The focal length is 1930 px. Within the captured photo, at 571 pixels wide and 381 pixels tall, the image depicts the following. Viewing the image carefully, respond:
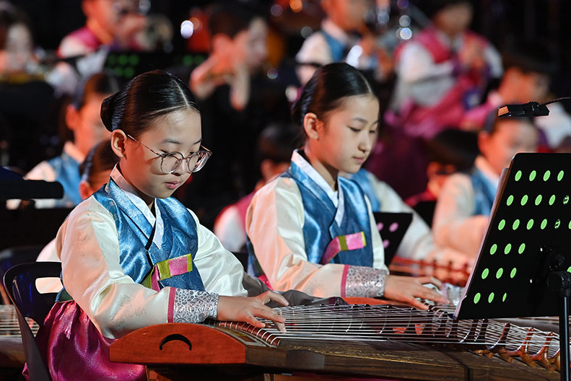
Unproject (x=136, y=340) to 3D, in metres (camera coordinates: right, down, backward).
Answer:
(-0.30, 0.30, -3.86)

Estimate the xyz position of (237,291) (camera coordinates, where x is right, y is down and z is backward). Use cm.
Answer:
(-13, 27, -519)

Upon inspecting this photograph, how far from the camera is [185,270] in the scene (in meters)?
4.88

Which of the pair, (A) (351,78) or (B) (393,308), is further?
(A) (351,78)

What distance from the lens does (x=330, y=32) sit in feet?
44.4

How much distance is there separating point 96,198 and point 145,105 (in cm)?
25

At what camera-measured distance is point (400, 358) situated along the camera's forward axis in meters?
3.99

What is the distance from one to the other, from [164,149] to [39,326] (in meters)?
0.55

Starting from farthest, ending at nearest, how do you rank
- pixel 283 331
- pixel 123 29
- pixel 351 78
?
pixel 123 29 > pixel 351 78 > pixel 283 331

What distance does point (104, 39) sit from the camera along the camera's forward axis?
530 inches

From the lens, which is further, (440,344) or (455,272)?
(455,272)

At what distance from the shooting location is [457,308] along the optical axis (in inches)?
168

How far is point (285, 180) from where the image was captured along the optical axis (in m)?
6.26

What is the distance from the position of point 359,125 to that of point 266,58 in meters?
8.00

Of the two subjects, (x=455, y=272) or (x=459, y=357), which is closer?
(x=459, y=357)

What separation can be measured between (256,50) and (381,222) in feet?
17.4

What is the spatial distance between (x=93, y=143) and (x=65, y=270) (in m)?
4.22

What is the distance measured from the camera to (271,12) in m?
15.5

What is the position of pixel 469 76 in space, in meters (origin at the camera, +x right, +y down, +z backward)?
(1.35, -0.84, -14.16)

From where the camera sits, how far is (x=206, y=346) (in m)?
3.76

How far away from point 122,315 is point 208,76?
289 inches

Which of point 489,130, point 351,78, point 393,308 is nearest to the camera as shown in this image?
point 393,308

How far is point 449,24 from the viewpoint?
46.8ft
